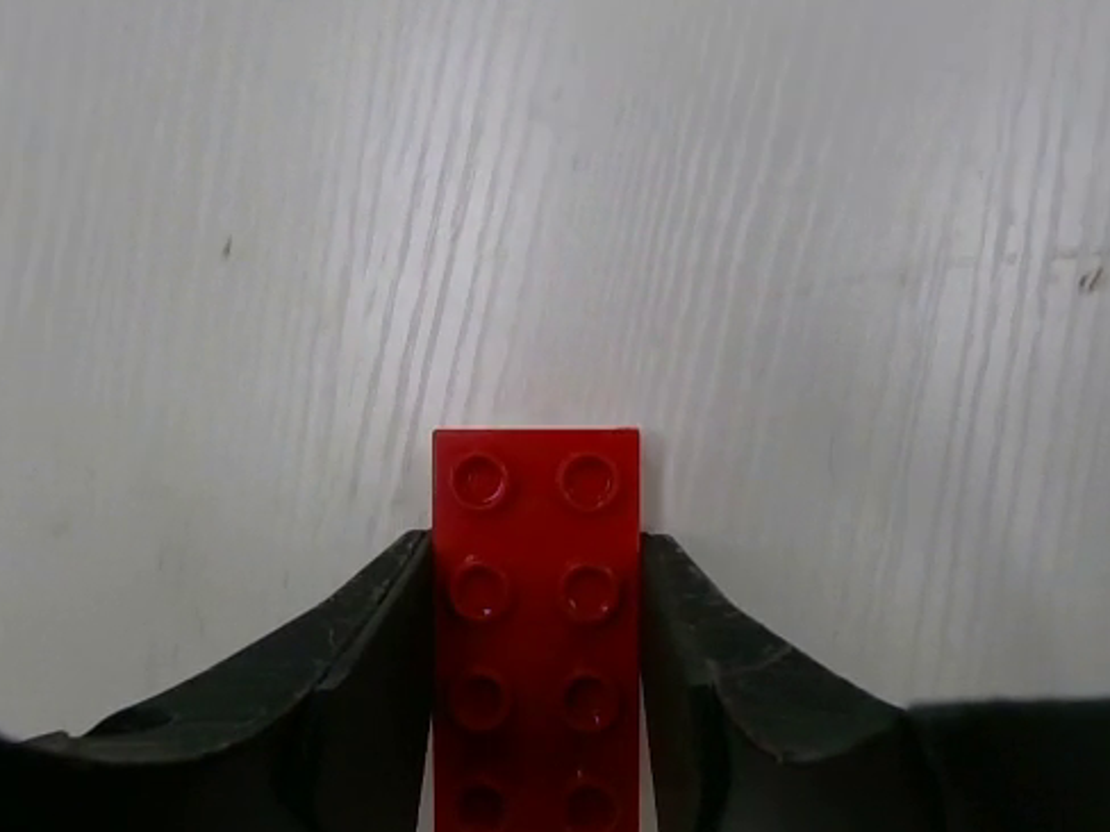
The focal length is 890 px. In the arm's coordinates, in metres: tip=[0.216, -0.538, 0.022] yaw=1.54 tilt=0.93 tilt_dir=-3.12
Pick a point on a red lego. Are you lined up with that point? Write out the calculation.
Red lego: pixel (535, 505)
Going straight down, the gripper lands at: (535, 553)
Offset right in the picture ≈ 0.001 m
Offset up in the picture ≈ 0.008 m
Picture right, in the arm's axes = (cos(yaw), sin(yaw)) = (cos(1.54), sin(1.54)) = (0.031, 1.000)
Picture up, in the arm's axes = (-sin(yaw), cos(yaw)) = (-1.000, 0.031)
Move = offset right · picture right + offset up · picture up = 0.001 · (0.031, 1.000) + 0.008 · (-1.000, 0.031) = (-0.008, 0.001) m
Target = tip + move = (0.216, -0.538) + (-0.008, 0.001) = (0.208, -0.537) m
Distance to move = √((-0.008)² + 0.001²) = 0.008 m
Lined up (within 0.02 m)? 0.008 < 0.02, so yes
